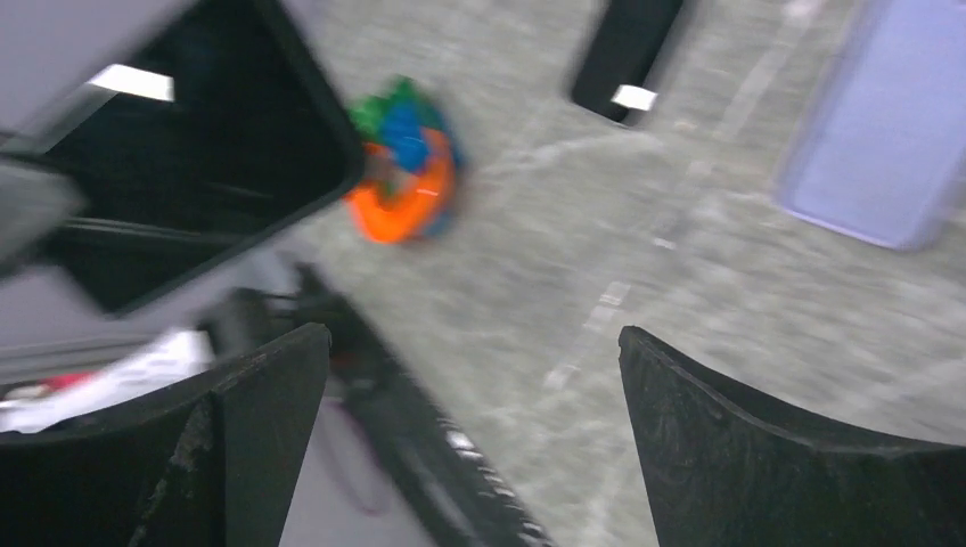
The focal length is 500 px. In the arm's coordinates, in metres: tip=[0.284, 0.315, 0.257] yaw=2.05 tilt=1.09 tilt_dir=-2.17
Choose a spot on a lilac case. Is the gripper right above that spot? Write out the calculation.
Lilac case: at (870, 181)
Spot straight below the gripper: (726, 308)
Gap right in the image ≈ 0.077 m
Gap up in the image ≈ 0.073 m
Image right, in the arm's axes = (cos(yaw), sin(yaw)) = (cos(2.05), sin(2.05)) = (-0.461, 0.887)
Image up, in the arm's axes = (-sin(yaw), cos(yaw)) = (-0.887, -0.461)
Move = gap right · image right + gap up · image up = 0.077 · (-0.461, 0.887) + 0.073 · (-0.887, -0.461) = (-0.100, 0.035) m
Goal = tip + move = (0.284, 0.315) + (-0.100, 0.035) = (0.184, 0.350) m
Distance to move = √((-0.100)² + 0.035²) = 0.106 m
Lined up (within 0.02 m)? 0.106 ≥ 0.02, so no
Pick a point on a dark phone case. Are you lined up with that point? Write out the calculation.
Dark phone case: at (635, 25)
Spot straight below the gripper: (726, 308)
Gap right in the image ≈ -0.054 m
Gap up in the image ≈ 0.200 m
Image right, in the arm's axes = (cos(yaw), sin(yaw)) = (cos(2.05), sin(2.05)) = (-0.461, 0.887)
Image up, in the arm's axes = (-sin(yaw), cos(yaw)) = (-0.887, -0.461)
Move = gap right · image right + gap up · image up = -0.054 · (-0.461, 0.887) + 0.200 · (-0.887, -0.461) = (-0.153, -0.140) m
Goal = tip + move = (0.284, 0.315) + (-0.153, -0.140) = (0.131, 0.175) m
Distance to move = √((-0.153)² + (-0.140)²) = 0.207 m
Lined up (within 0.02 m)? 0.207 ≥ 0.02, so no
